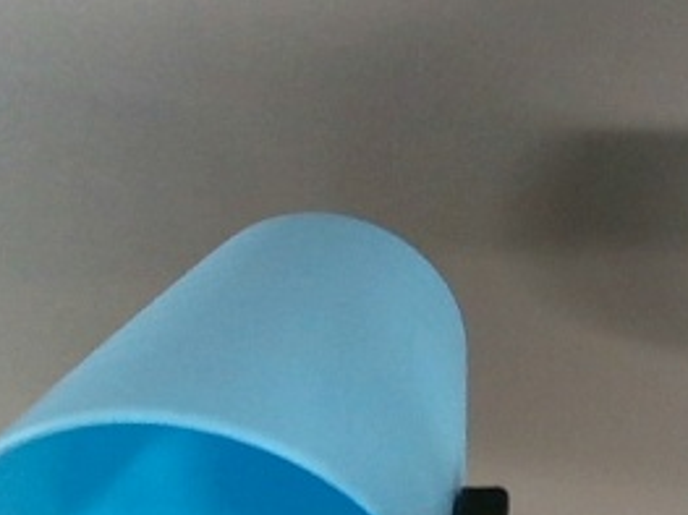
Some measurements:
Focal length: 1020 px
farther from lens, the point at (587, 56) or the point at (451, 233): The point at (451, 233)
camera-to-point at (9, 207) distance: 329 mm
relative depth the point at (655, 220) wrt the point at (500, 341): -40 mm
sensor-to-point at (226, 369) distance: 147 mm
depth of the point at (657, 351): 258 mm
